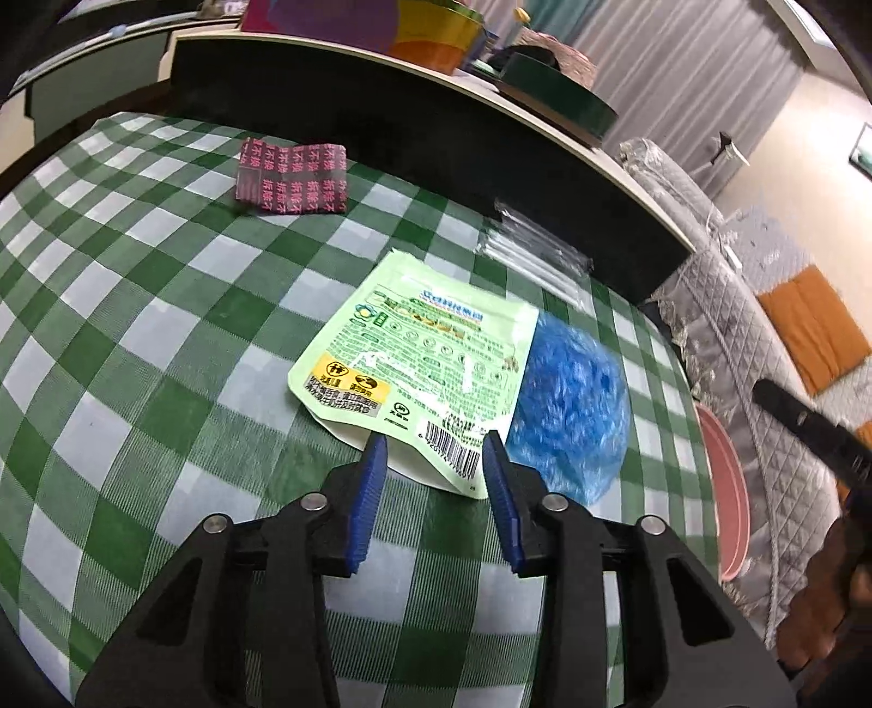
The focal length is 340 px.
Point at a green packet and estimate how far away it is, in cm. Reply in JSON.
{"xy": [422, 357], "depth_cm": 15.6}
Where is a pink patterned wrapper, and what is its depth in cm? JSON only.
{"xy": [304, 178], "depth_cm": 18.5}
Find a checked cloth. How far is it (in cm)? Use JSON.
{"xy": [158, 311], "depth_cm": 11.4}
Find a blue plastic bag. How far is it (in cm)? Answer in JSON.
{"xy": [570, 423], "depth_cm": 15.5}
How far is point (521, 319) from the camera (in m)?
0.189
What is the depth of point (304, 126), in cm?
22.7
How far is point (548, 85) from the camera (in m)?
0.235
